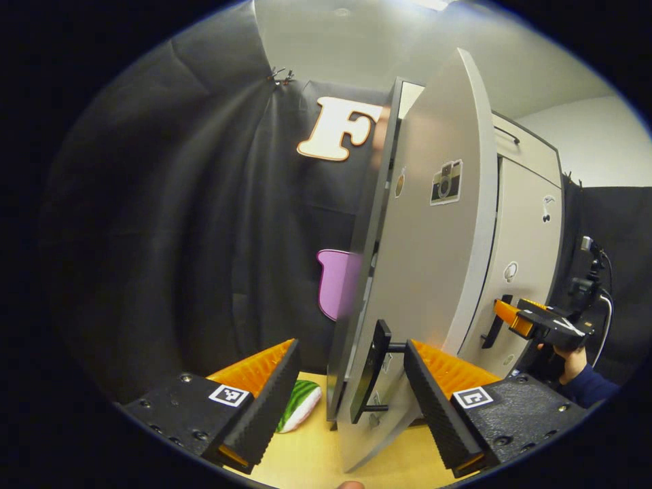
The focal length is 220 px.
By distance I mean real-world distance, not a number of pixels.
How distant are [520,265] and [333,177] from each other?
0.618 meters

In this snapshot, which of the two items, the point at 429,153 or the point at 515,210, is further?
the point at 515,210

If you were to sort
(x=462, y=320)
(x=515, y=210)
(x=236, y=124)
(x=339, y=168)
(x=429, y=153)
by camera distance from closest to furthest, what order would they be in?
(x=462, y=320), (x=429, y=153), (x=515, y=210), (x=236, y=124), (x=339, y=168)

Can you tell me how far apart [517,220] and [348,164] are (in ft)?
1.792

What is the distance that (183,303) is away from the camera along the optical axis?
0.431 m

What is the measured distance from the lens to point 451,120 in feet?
0.455

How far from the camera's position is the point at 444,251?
13.5cm

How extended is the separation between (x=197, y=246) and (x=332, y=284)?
44.5 cm

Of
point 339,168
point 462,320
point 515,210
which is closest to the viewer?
point 462,320

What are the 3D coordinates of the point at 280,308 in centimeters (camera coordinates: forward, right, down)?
(75.1, -17.2, 26.3)

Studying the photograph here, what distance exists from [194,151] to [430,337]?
566 millimetres

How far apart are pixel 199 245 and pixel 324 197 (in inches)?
16.62

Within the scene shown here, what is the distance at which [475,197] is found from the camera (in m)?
0.103

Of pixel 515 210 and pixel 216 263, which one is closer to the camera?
pixel 515 210

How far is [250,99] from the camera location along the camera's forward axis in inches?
21.44

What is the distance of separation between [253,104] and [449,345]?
849 mm

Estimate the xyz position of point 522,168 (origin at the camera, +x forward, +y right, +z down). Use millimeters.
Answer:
(310, 436, -204)

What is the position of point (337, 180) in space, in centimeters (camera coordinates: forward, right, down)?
(69.3, 3.3, -23.9)

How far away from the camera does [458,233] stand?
0.390ft

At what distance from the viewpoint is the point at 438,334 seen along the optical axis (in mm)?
116

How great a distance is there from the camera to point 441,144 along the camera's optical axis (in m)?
0.159

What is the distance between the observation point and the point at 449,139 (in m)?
0.141
